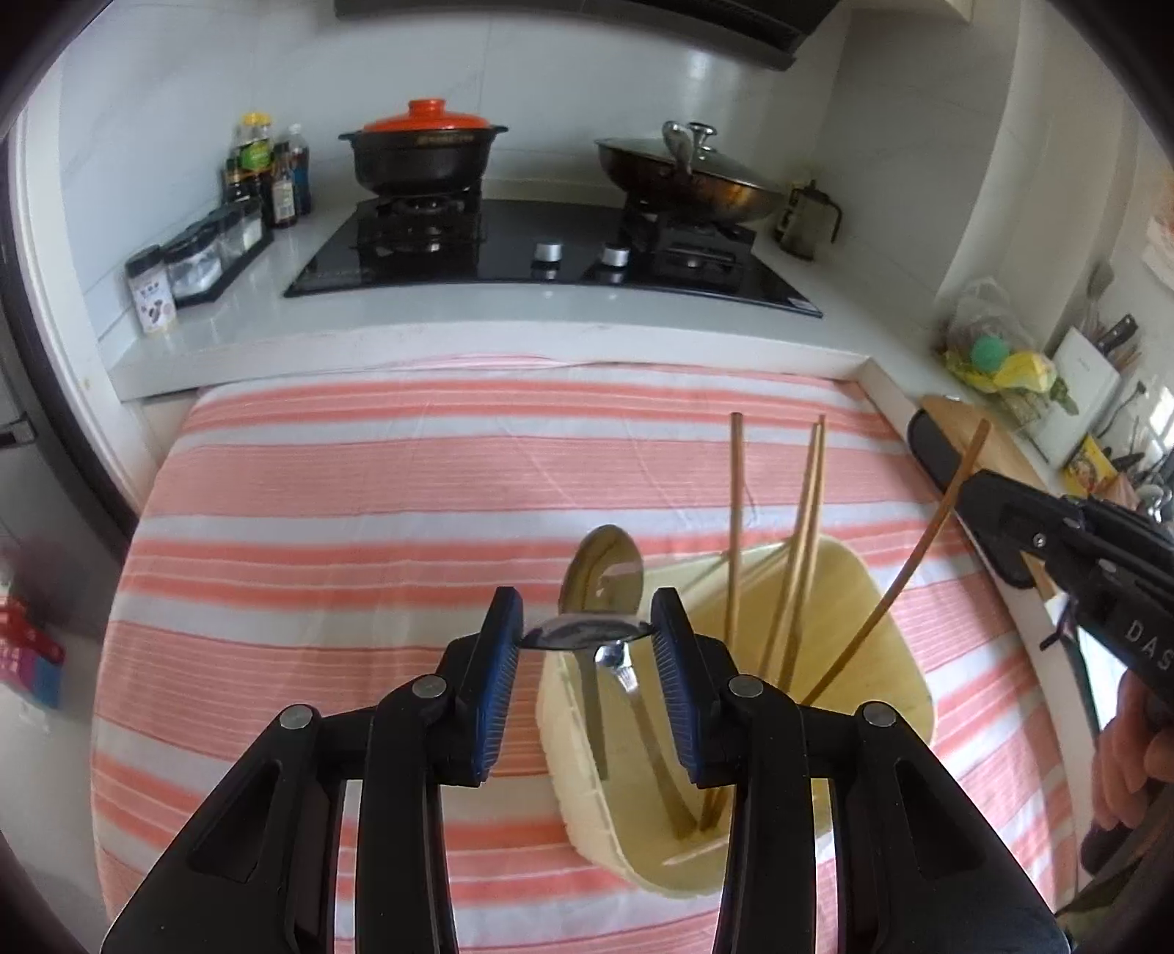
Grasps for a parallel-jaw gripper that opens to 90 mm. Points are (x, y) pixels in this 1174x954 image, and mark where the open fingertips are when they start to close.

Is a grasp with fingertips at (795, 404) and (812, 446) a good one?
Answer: No

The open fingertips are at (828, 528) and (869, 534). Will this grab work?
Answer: No

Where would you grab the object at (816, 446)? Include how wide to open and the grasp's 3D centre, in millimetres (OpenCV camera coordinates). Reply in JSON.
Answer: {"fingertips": [[774, 474], [818, 480]], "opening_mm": 29, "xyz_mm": [111, -4, 217]}

